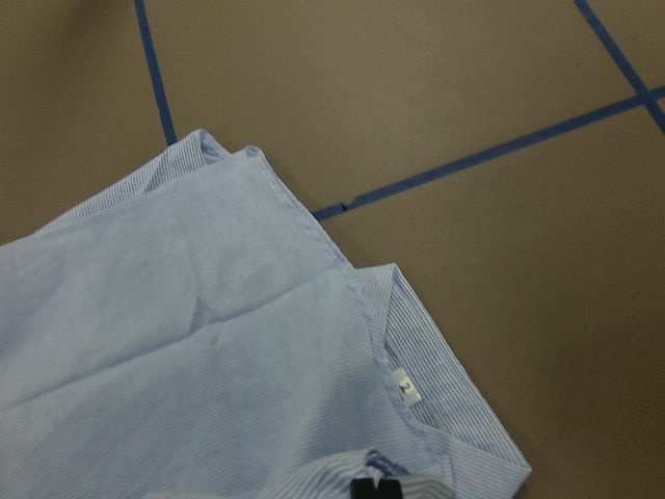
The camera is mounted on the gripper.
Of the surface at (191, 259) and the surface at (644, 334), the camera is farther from the surface at (191, 259).
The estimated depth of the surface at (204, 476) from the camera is 34 centimetres.
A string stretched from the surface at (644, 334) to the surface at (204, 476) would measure 33 centimetres.
